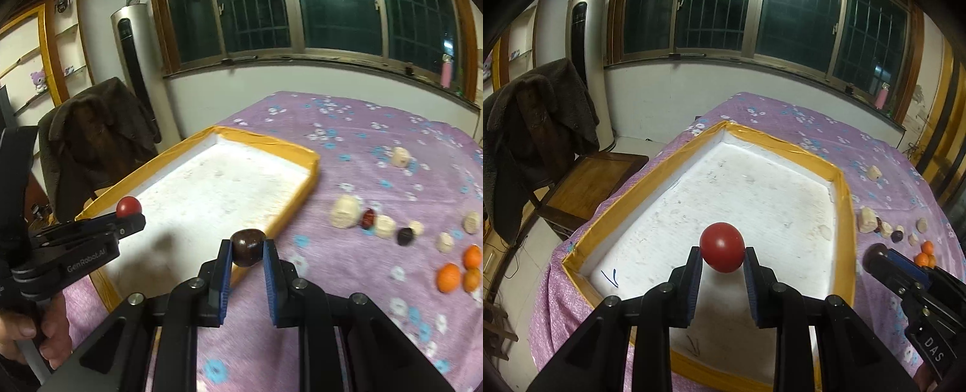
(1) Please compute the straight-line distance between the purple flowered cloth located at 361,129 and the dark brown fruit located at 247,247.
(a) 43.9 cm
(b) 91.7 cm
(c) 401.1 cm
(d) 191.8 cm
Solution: (a)
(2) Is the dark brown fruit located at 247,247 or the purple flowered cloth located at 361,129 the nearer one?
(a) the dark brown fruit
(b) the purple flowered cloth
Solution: (a)
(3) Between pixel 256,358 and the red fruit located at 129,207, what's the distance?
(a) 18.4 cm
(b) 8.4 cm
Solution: (a)
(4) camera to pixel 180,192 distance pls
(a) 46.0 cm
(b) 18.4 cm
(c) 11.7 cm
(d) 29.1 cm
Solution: (d)
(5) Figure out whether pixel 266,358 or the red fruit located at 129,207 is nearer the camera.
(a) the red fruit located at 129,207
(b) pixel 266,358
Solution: (b)
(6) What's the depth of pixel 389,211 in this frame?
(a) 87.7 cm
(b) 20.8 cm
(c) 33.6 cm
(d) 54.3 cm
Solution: (b)
